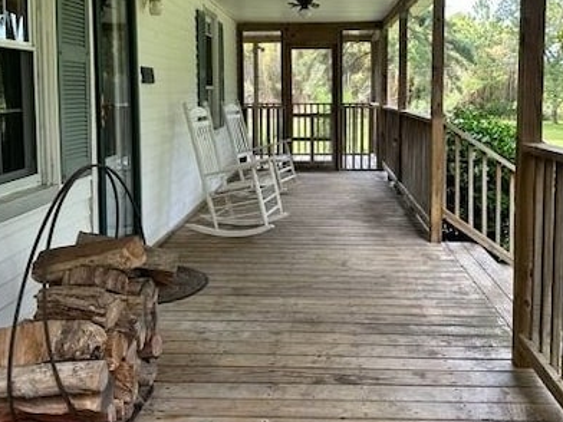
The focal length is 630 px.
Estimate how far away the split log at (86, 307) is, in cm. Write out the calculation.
Edges: (36, 298), (124, 311)
True size ≈ 31.2 cm
Size in the image = √((124 − 36)² + (311 − 298)²) = 89 px
Depth = focal length × true size / size in the image = 630 × 31.2 / 89 = 220.9 cm
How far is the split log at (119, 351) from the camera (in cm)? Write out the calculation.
Edges: (114, 330), (114, 371)
True size ≈ 14.3 cm
Size in the image = 371 − 330 = 41 px
Depth = focal length × true size / size in the image = 630 × 14.3 / 41 = 219.7 cm
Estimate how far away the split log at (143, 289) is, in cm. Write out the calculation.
Edges: (125, 290), (157, 290)
True size ≈ 13.1 cm
Size in the image = 157 − 125 = 32 px
Depth = focal length × true size / size in the image = 630 × 13.1 / 32 = 257.9 cm
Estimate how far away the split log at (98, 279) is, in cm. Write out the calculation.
Edges: (64, 273), (129, 282)
True size ≈ 24.0 cm
Size in the image = √((129 − 64)² + (282 − 273)²) = 66 px
Depth = focal length × true size / size in the image = 630 × 24.0 / 66 = 229.1 cm
